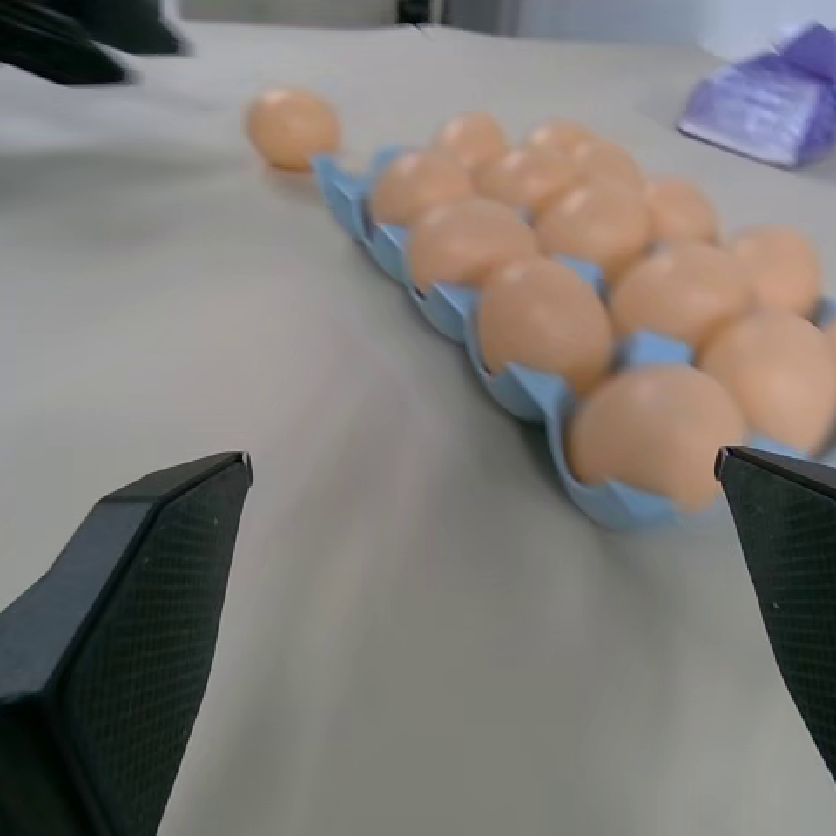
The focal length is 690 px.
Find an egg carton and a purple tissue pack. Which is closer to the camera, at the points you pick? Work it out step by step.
Egg carton: pixel (535, 396), depth ~ 19.4 cm
Purple tissue pack: pixel (782, 105), depth ~ 51.2 cm
Depths: 19.4 < 51.2
Closer to the camera: egg carton
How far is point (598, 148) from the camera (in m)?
0.32
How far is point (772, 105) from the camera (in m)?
0.52
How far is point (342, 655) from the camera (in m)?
0.15
